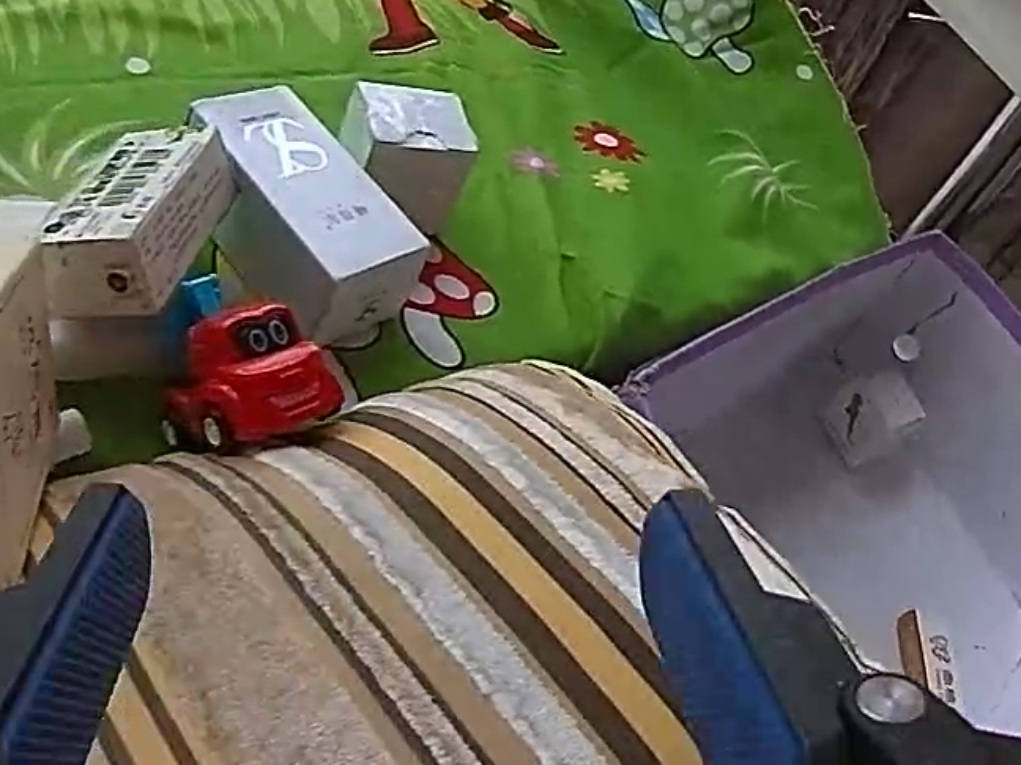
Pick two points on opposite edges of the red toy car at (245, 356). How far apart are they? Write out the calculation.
True span ≈ 3.6 cm
Opposite edges: (231, 305), (269, 443)
Span in the image = √((269 - 231)² + (443 - 305)²) = 143 px
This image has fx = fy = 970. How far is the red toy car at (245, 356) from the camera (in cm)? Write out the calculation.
Depth = focal length × true span / span in the image = 970 × 3.6 / 143 = 24.4 cm
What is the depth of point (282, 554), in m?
0.19
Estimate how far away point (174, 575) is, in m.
0.18
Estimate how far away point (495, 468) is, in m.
0.23
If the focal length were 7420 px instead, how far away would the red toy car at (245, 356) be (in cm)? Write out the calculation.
Depth = focal length × true span / span in the image = 7420 × 3.6 / 143 = 186.8 cm
